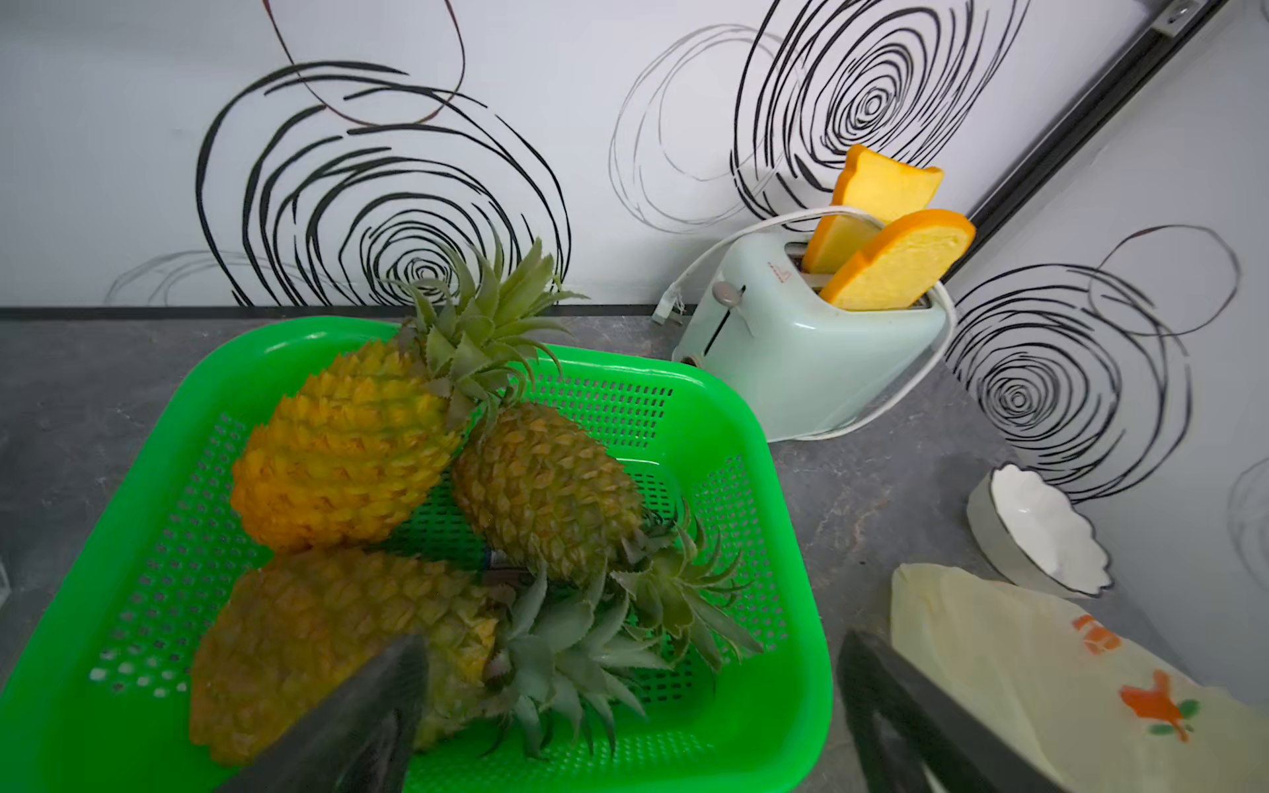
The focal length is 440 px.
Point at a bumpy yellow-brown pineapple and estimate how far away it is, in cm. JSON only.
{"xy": [548, 497], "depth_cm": 27.6}
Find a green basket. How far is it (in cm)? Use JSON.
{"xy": [129, 736], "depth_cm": 18.7}
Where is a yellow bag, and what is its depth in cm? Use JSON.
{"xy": [1108, 719], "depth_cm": 26.2}
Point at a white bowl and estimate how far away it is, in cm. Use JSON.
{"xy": [1033, 535], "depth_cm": 51.1}
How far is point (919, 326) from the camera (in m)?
0.395
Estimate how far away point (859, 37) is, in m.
0.420
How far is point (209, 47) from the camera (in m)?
0.292
